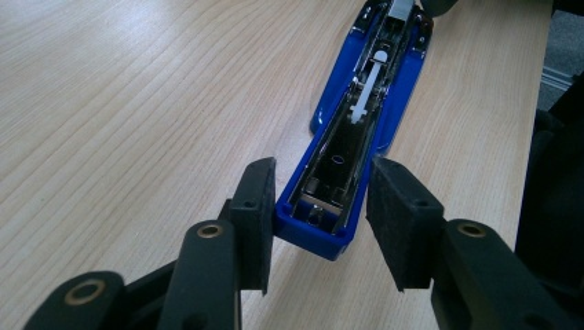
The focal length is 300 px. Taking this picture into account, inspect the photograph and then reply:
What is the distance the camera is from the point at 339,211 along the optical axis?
8.6 cm

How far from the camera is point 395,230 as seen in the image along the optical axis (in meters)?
0.078

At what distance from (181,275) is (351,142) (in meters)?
0.078

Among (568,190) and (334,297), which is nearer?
(334,297)

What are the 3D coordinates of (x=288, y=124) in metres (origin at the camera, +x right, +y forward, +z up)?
(-0.001, 0.186, 0.025)

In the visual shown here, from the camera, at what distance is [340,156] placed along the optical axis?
0.104 metres

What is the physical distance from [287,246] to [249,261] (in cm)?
7.9

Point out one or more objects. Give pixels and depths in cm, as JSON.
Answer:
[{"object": "blue stapler", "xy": [358, 138], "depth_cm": 11.5}, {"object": "white pusher", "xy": [369, 85], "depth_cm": 15.7}]

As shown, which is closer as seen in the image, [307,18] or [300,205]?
[300,205]

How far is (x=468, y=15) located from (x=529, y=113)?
10.1cm

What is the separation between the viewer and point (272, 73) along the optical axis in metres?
0.204

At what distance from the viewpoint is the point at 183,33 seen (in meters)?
0.218

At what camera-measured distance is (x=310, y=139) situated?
18.1cm

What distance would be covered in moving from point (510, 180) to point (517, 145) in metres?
0.029

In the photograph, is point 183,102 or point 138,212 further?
point 183,102

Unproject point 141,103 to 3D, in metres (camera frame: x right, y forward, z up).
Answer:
(-0.094, 0.187, 0.038)

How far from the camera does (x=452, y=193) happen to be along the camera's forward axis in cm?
16.9

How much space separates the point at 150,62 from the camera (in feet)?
0.667
